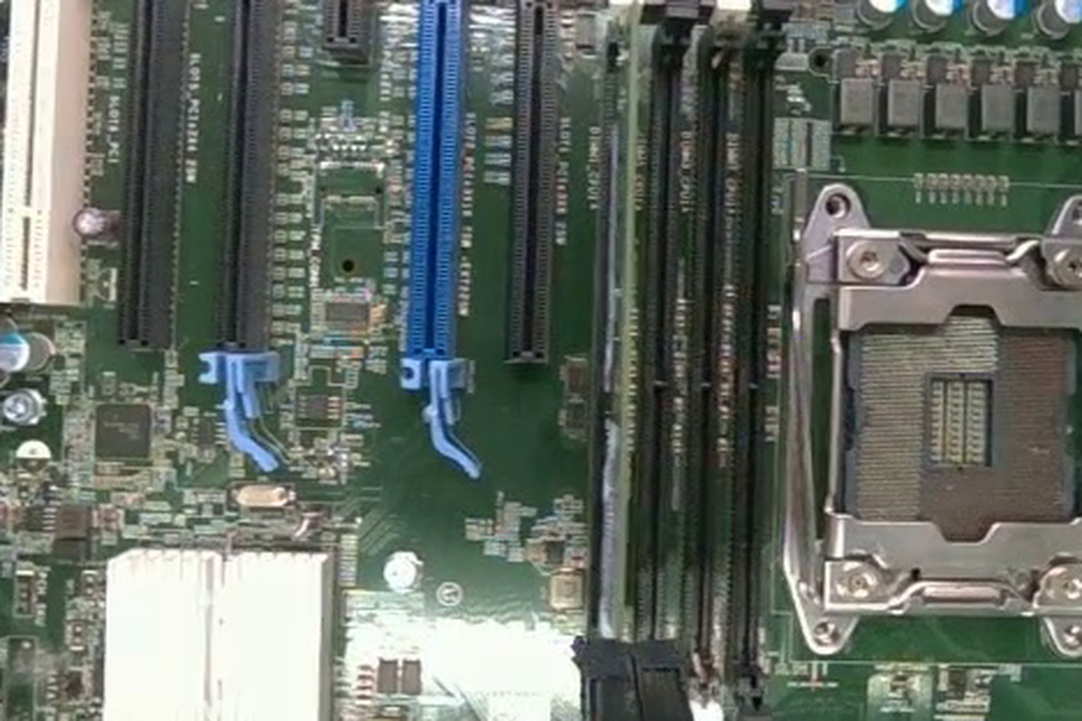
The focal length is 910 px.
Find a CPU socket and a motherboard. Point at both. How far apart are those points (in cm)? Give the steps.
CPU socket: at (965, 477), depth ≈ 19.9 cm
Motherboard: at (507, 218), depth ≈ 19.9 cm
Offset in the image plane ≈ 11.5 cm
Depth offset = 19.9 − 19.9 = 0.0 cm
Distance = √(offset in the image plane² + depth offset²) = √(11.5² + 0.0²) = 11.5 cm
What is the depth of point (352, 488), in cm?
19.7
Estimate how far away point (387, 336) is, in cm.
19.8
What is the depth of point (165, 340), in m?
0.194
